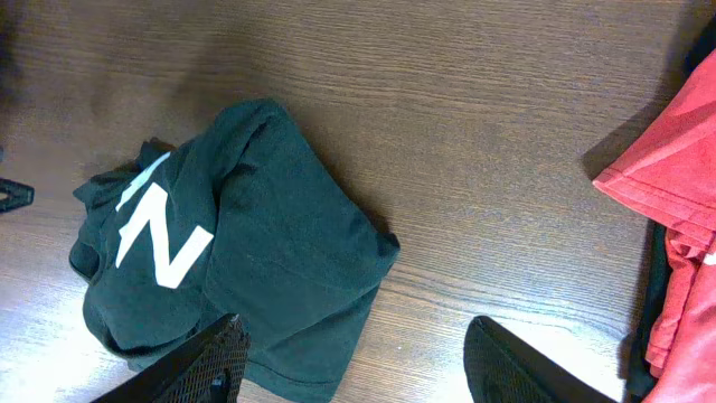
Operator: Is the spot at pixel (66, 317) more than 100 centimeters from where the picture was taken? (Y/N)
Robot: N
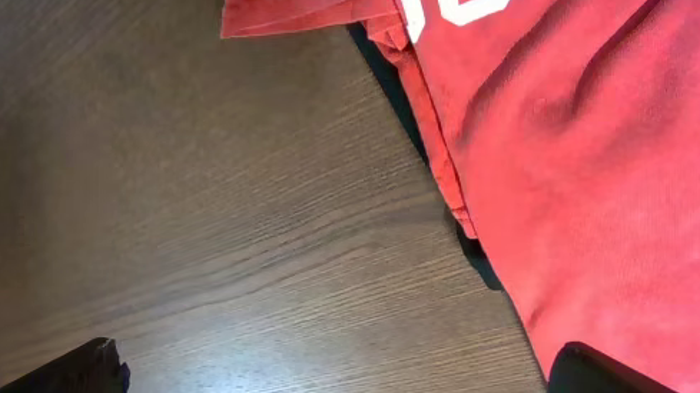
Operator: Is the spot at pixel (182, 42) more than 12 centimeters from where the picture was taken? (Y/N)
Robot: Y
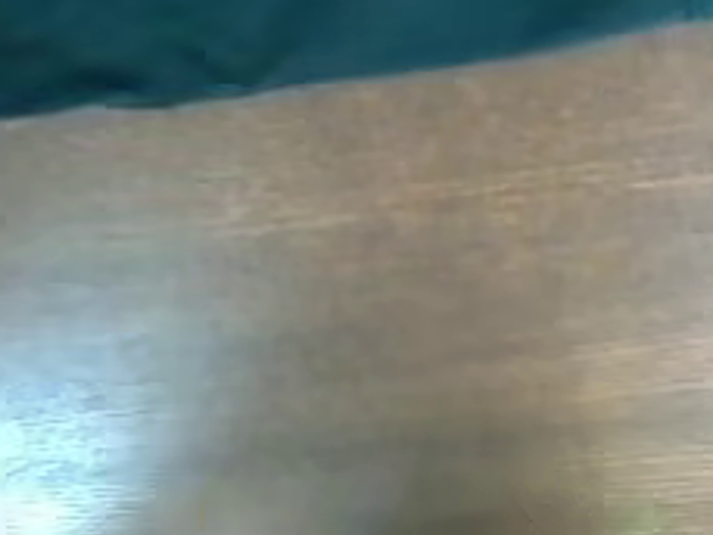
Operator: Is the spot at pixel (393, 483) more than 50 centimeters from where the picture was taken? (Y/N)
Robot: N
